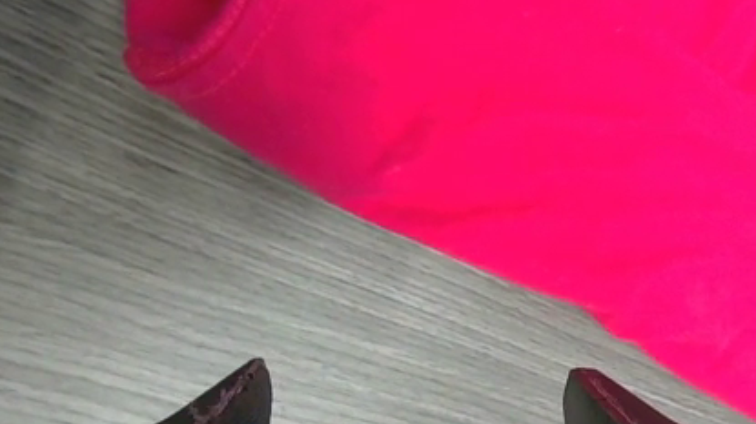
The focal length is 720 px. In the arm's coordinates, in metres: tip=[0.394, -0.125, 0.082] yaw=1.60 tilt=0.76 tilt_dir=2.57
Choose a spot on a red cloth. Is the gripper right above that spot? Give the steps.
Red cloth: at (698, 95)
Spot straight below the gripper: (314, 302)
Offset right in the picture: about 0.136 m
Offset up in the picture: about 0.057 m
Picture right, in the arm's axes = (cos(yaw), sin(yaw)) = (cos(1.60), sin(1.60)) = (-0.029, 1.000)
Picture up, in the arm's axes = (-sin(yaw), cos(yaw)) = (-1.000, -0.029)
Move = offset right * picture right + offset up * picture up = 0.136 * (-0.029, 1.000) + 0.057 * (-1.000, -0.029) = (-0.061, 0.134) m
Goal = tip + move = (0.394, -0.125) + (-0.061, 0.134) = (0.333, 0.009) m
Distance to move = sqrt((-0.061)^2 + 0.134^2) = 0.147 m
Lined up (within 0.02 m)? 0.147 >= 0.02, so no
